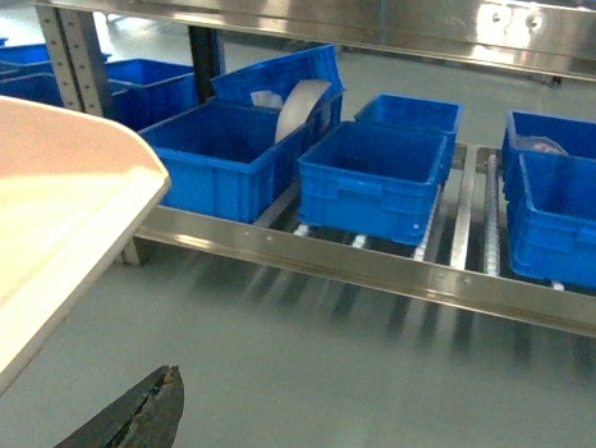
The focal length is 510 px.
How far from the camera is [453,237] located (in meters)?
1.248

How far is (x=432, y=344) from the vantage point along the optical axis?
140.1cm

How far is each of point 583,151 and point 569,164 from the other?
0.478m

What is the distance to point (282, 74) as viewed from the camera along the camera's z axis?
5.446ft

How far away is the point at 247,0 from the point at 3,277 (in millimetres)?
793

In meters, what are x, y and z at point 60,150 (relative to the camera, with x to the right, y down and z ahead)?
(-0.133, -0.041, 0.302)

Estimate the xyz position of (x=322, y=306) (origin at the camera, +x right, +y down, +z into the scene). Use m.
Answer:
(0.077, 0.250, 1.539)

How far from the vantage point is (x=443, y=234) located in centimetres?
131.9

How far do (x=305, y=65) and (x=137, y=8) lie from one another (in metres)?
0.747

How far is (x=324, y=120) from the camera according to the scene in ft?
5.929

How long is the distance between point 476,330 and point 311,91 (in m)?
0.858

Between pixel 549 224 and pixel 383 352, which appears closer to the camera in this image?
pixel 549 224

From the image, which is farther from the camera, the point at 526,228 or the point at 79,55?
the point at 79,55

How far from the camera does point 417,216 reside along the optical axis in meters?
1.176

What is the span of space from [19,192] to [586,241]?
1.057 metres

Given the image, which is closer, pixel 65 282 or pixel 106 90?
pixel 65 282

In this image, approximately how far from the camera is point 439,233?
132.8 cm

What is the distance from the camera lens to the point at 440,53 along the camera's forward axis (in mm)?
851

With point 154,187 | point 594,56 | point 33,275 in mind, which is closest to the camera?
point 33,275

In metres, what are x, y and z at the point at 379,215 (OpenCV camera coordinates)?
(0.193, -0.019, 1.206)

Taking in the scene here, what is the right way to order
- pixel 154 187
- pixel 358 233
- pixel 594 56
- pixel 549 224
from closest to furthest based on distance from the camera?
pixel 154 187 → pixel 594 56 → pixel 549 224 → pixel 358 233

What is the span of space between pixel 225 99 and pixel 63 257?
5.104ft

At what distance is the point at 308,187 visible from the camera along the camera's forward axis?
123.3 centimetres
